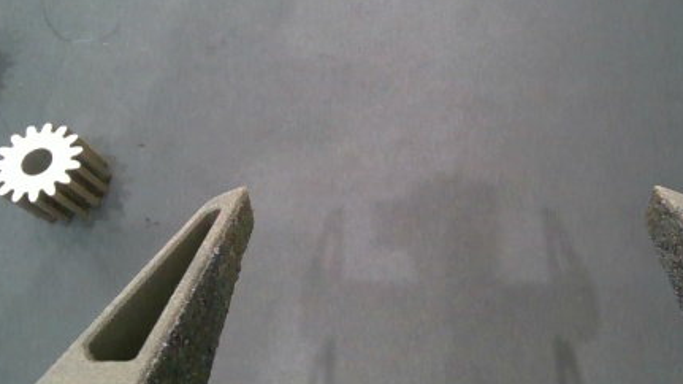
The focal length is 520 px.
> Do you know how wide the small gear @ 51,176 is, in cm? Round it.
5 cm.
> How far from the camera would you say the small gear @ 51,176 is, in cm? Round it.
23 cm.
